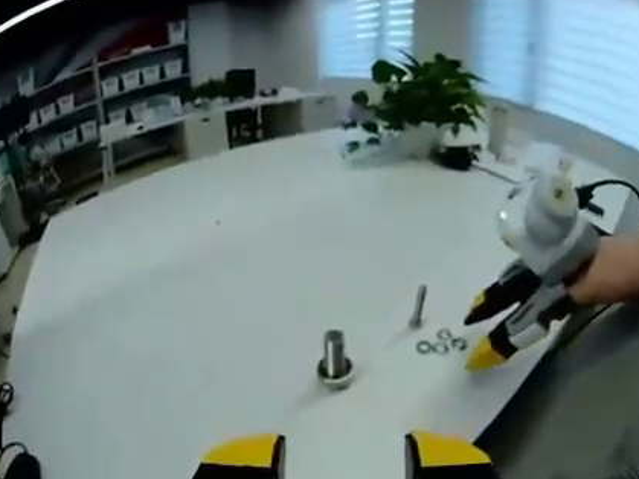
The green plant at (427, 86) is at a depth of 0.86 m.
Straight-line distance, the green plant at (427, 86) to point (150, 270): 0.87 m.
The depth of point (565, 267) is 0.21 m.
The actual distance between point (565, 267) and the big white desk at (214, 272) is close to 0.47 m.
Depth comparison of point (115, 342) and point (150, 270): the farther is point (150, 270).
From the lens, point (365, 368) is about 0.32 m away.
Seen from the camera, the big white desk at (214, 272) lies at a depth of 0.50 m.
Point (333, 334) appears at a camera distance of 0.28 m.
